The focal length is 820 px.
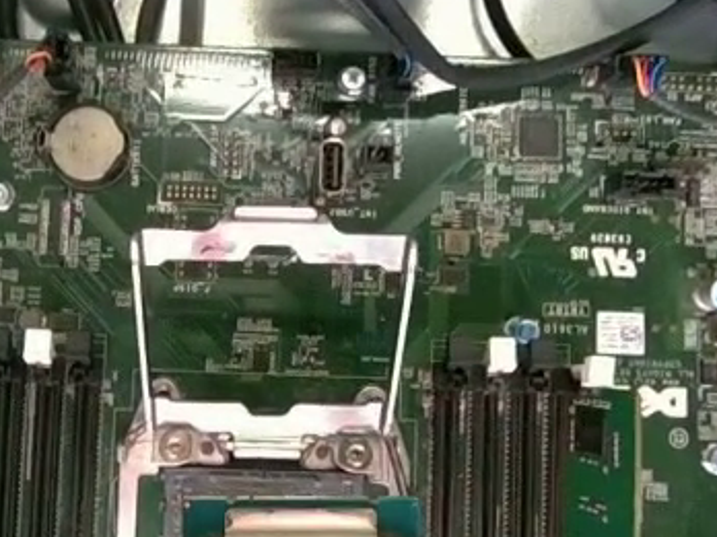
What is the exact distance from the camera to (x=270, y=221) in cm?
17.0

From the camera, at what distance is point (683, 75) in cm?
23.9

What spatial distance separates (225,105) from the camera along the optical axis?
22.2 centimetres

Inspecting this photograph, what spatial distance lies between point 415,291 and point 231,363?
53mm

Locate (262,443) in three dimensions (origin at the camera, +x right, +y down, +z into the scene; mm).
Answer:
(-25, 45, 209)

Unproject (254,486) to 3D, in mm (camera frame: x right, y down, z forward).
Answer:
(-27, 56, 207)

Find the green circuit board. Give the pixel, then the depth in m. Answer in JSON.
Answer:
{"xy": [567, 204], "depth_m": 0.231}

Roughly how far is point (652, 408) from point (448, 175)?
83 mm

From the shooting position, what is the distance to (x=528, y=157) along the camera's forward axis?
0.758 feet

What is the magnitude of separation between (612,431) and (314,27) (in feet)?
0.451

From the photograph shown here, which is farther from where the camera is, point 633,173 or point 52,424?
point 633,173

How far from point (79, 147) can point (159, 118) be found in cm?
2.3

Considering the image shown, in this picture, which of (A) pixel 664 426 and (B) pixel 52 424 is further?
(A) pixel 664 426

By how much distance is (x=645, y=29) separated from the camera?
227 millimetres

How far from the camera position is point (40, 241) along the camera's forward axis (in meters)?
0.211

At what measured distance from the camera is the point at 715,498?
0.228 meters

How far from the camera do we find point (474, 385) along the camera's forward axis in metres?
0.216
